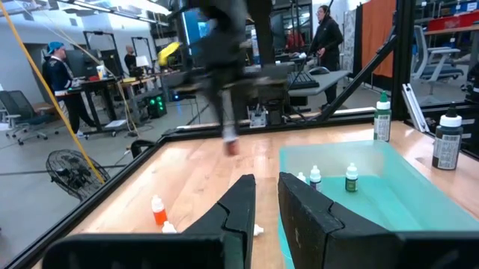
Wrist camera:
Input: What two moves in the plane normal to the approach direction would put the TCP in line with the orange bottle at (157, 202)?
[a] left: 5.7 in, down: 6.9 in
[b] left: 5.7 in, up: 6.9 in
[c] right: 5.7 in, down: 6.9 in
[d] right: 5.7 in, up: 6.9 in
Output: a
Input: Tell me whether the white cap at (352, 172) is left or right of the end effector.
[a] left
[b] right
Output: b
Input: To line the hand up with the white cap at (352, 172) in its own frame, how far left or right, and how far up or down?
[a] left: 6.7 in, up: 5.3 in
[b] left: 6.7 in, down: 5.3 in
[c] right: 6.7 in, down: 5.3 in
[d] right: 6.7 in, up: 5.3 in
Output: c
